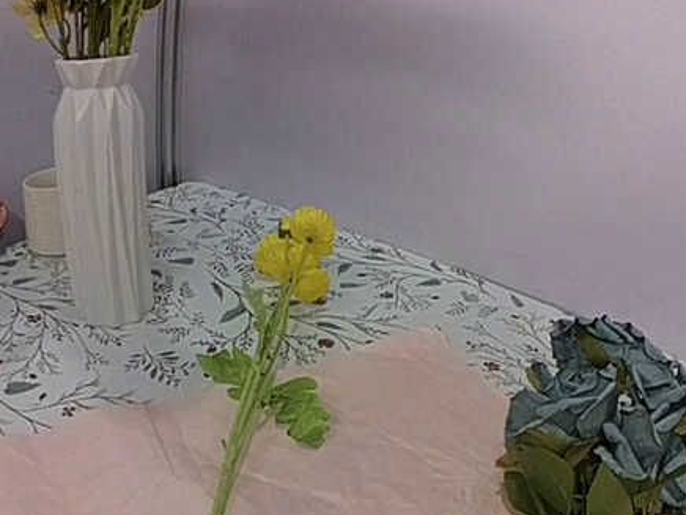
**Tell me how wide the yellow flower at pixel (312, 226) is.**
0.044 m.

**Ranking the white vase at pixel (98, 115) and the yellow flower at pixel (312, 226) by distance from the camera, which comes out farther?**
The yellow flower.

